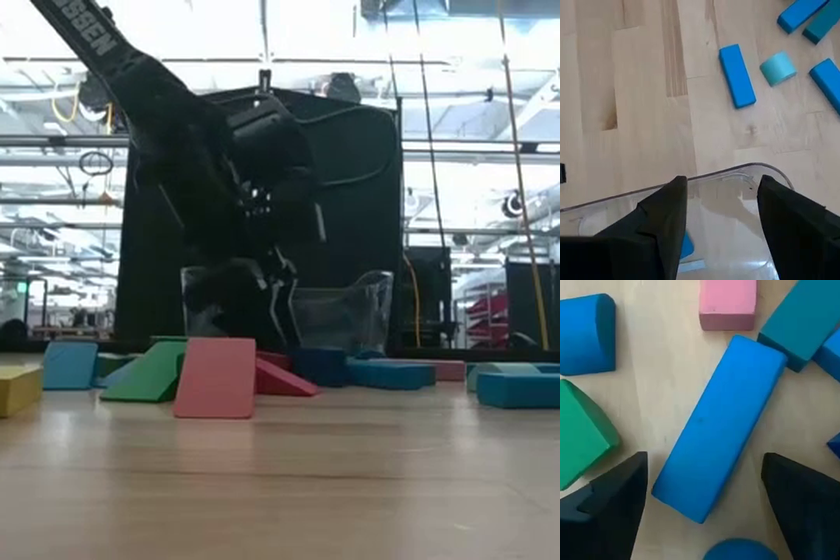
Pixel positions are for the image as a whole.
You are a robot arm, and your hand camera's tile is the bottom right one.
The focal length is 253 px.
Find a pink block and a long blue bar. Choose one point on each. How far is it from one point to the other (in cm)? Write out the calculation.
Pink block: at (728, 302), depth ≈ 10.5 cm
Long blue bar: at (719, 424), depth ≈ 9.8 cm
Offset in the image plane ≈ 5.1 cm
Depth offset = 10.5 - 9.8 = 0.7 cm
Straight-line distance = √(offset in the image plane² + depth offset²) = √(5.1² + 0.7²) = 5.1 cm
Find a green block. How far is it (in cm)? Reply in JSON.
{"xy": [565, 432], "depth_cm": 10.1}
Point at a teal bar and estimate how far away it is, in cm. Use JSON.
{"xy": [808, 315], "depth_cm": 10.0}
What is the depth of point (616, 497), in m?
0.068
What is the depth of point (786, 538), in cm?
9.2
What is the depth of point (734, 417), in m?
0.097
